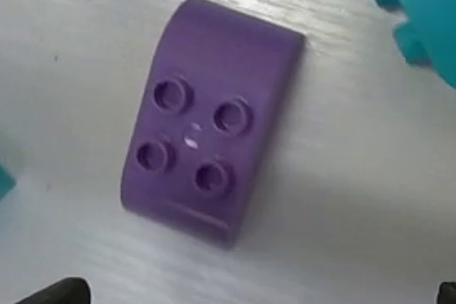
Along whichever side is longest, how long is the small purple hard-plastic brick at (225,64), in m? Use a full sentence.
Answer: The longest measurement of the small purple hard-plastic brick at (225,64) is around 0.057m.
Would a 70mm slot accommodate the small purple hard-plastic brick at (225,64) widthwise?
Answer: yes
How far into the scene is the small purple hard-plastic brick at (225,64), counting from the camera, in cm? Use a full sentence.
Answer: Seen from the camera, the small purple hard-plastic brick at (225,64) lies at a depth of 16.0cm.
